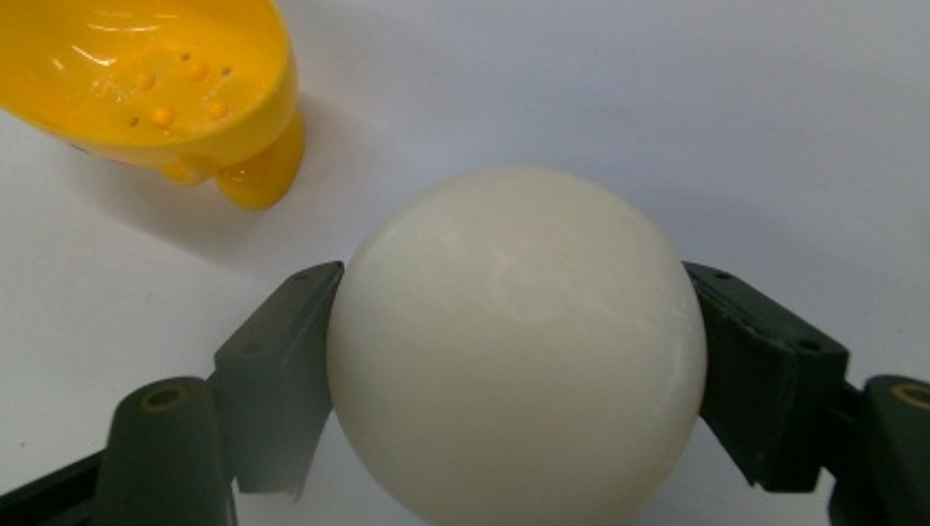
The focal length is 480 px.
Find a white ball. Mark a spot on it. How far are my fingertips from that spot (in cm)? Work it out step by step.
Where the fingertips would meet: pixel (501, 290), depth ≈ 11.2 cm
White ball: pixel (518, 360), depth ≈ 6.5 cm
Forward = object depth - fingertip depth = 6.5 - 11.2 = -4.7 cm
Right of the fingertips ≈ -0.1 cm
Down from the fingertips ≈ 0.7 cm
Straight-line distance = sqrt(forward^2 + right^2 + down^2) = sqrt((-4.7)^2 + (-0.1)^2 + 0.7^2) = 4.8 cm
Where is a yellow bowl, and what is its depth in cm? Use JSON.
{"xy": [156, 82], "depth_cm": 17.8}
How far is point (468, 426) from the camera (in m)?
0.065
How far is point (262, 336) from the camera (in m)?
0.069
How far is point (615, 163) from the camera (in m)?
0.169
